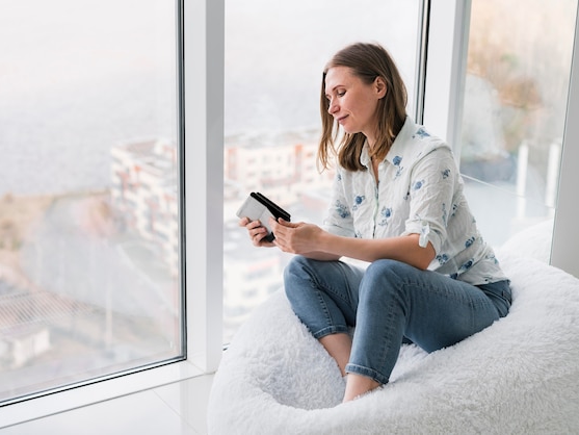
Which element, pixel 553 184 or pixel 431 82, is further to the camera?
pixel 431 82

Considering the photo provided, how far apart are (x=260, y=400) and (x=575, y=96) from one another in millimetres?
1140

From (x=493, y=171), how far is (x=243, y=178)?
80 cm

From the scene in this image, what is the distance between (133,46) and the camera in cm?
200

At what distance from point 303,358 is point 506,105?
115cm

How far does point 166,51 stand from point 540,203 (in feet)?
3.79

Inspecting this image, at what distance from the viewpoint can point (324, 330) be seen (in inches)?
67.4

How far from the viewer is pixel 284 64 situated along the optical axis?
7.61 feet

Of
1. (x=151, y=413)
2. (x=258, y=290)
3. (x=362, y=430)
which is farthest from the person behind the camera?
(x=258, y=290)

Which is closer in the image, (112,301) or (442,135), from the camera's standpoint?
(112,301)

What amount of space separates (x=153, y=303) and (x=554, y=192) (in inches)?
47.0

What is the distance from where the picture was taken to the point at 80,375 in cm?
209

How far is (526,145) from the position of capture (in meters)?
2.26

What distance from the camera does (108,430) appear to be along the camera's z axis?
1.86 meters

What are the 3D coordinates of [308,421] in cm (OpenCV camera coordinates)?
(3, 38, 139)

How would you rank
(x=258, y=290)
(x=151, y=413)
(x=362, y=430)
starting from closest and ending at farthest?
(x=362, y=430), (x=151, y=413), (x=258, y=290)

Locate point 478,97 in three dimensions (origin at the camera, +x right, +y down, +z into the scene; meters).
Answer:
(0.62, -0.40, 2.48)

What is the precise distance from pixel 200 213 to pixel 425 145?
716 mm

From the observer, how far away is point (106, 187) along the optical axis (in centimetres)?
202

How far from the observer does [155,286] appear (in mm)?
2173

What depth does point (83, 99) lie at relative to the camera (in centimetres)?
194

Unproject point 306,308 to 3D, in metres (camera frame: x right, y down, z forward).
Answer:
(0.04, 0.21, 1.73)
